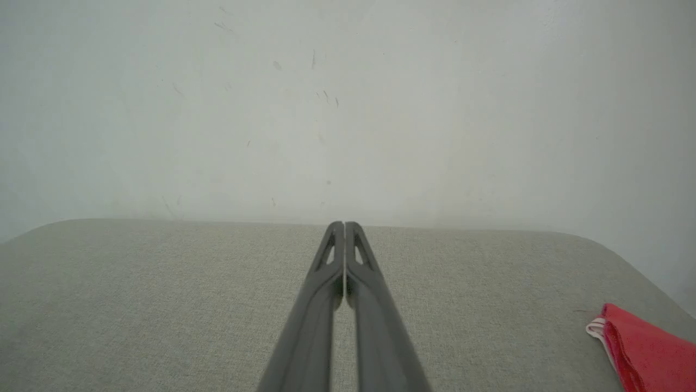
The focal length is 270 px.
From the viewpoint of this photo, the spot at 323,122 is 47 centimetres away.
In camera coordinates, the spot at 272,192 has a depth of 55 centimetres.
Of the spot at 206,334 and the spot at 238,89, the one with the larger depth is the spot at 238,89.
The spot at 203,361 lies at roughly 23 centimetres from the camera.
